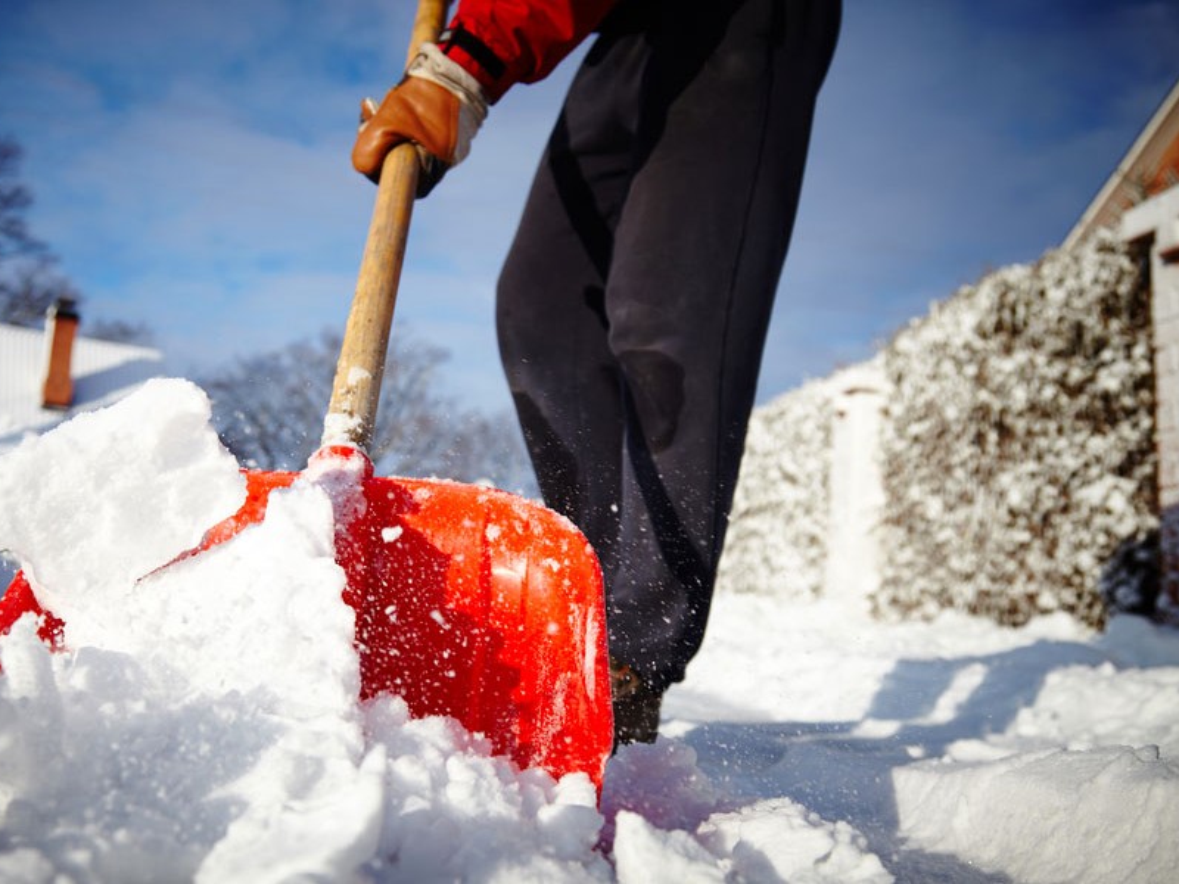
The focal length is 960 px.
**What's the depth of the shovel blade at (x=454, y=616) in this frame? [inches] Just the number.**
31.9

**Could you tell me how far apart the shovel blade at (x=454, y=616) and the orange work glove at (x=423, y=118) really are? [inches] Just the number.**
19.2

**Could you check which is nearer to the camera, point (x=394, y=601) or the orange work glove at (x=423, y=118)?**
point (x=394, y=601)

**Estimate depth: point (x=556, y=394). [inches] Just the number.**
42.4

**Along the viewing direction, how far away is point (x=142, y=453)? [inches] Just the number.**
30.2

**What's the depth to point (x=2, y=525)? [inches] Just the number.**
29.4

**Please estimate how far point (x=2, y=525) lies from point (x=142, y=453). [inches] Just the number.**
4.6

